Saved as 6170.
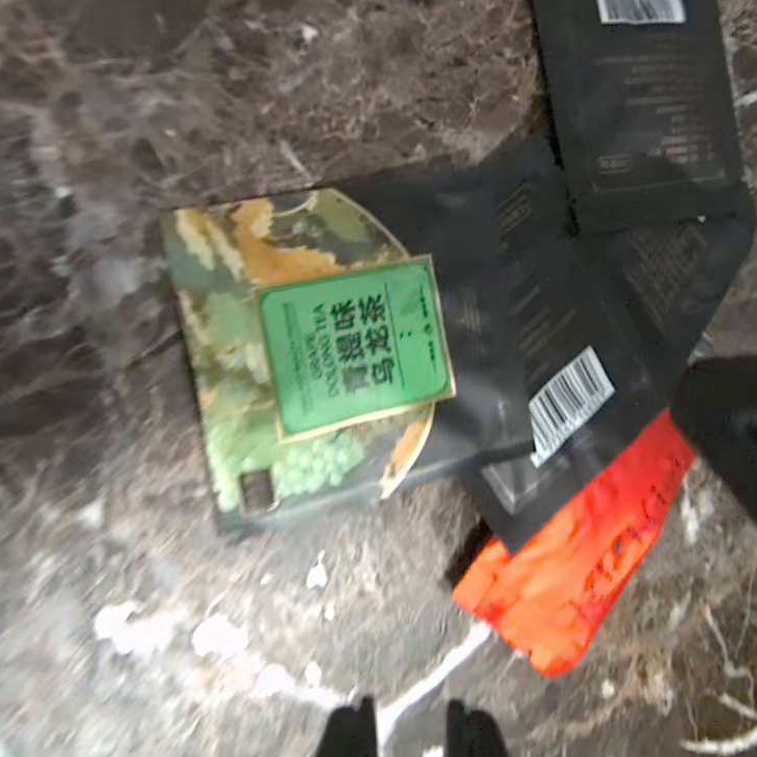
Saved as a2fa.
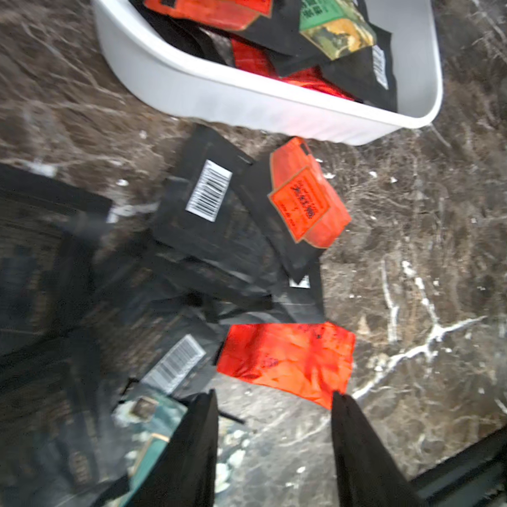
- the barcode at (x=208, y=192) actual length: 0.033m.
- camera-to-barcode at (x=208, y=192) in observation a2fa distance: 0.169m.
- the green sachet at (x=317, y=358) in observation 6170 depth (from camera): 0.181m.
